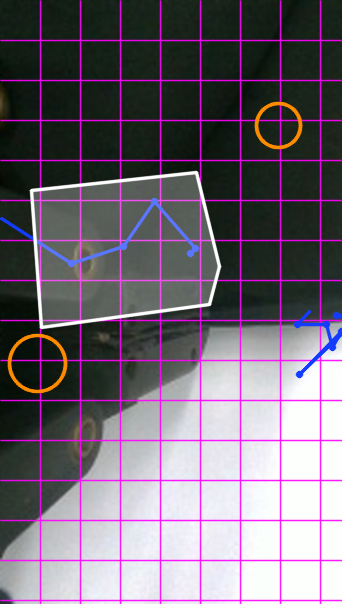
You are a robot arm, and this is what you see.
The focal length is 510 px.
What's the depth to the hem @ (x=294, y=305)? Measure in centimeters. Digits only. 14.1
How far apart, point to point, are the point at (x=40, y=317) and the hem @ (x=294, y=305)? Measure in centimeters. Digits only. 8.2
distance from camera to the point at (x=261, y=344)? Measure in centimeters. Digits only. 14.4
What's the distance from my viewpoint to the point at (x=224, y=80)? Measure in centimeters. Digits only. 15.6
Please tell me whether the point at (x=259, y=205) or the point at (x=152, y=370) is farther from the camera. point at (x=259, y=205)
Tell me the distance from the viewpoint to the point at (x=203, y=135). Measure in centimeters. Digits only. 15.7
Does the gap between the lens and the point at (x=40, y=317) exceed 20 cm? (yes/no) no
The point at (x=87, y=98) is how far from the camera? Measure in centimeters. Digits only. 14.5
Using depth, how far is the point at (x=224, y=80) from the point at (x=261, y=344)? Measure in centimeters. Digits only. 8.4
